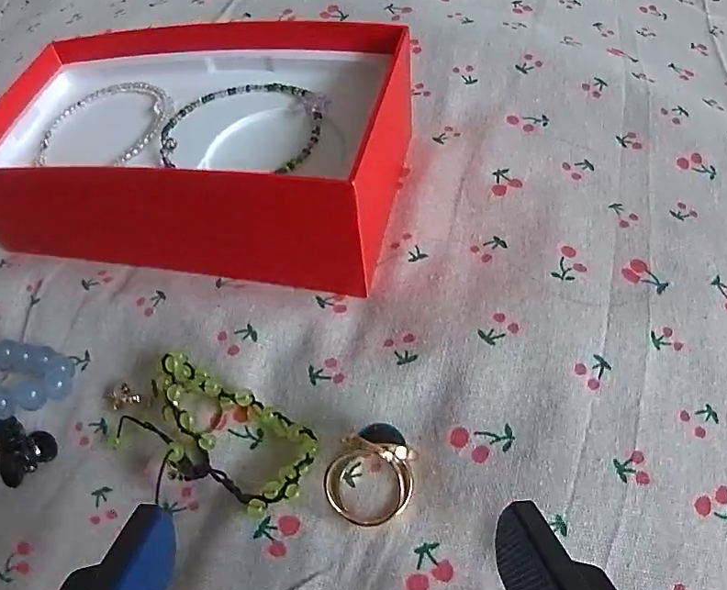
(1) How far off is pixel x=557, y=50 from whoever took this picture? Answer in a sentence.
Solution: The distance between the lens and pixel x=557, y=50 is 25.7 cm.
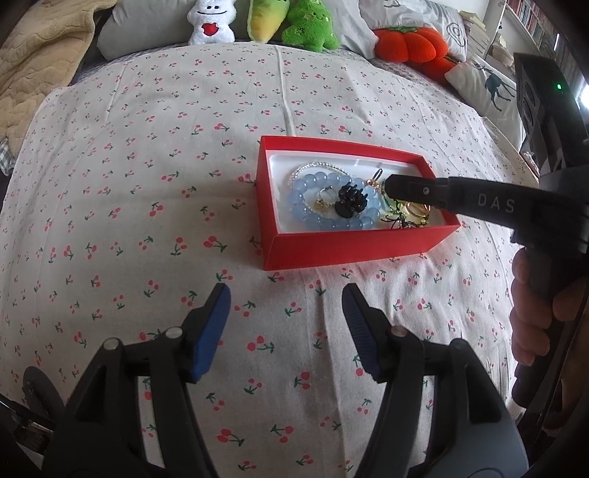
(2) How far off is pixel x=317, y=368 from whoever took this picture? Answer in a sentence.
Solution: The distance between the lens and pixel x=317, y=368 is 14.0 cm.
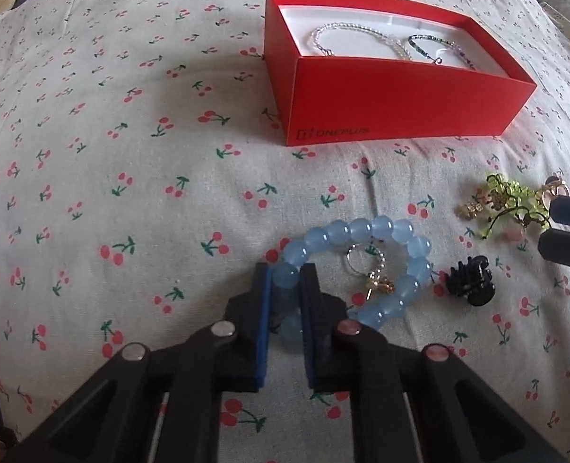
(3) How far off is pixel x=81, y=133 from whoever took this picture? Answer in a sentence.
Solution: The distance between the lens and pixel x=81, y=133 is 14.5 cm.
